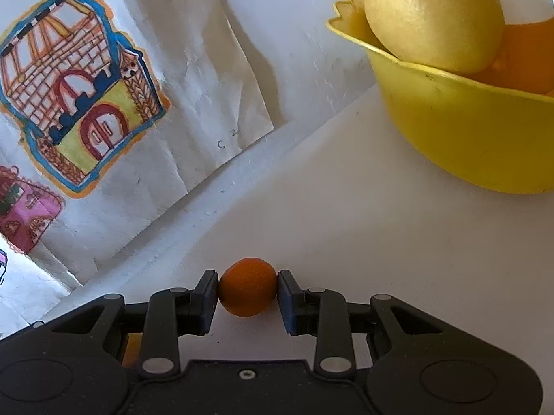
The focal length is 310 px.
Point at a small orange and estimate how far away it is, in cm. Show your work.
Position in the image: (247, 289)
Edges: (226, 309), (270, 265)
Apparent size = sqrt((270 - 226)^2 + (309 - 265)^2) = 62 px
True size: about 3.0 cm
Distance from the camera = focal length * true size / apparent size = 310 * 3.0 / 62 = 15.0 cm
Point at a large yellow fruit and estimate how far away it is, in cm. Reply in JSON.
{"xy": [434, 9], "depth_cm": 6.8}
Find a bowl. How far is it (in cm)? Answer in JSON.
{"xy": [499, 139], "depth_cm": 9.3}
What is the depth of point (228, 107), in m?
0.187
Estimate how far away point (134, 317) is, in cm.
9.0
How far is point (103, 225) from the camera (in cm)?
17.7
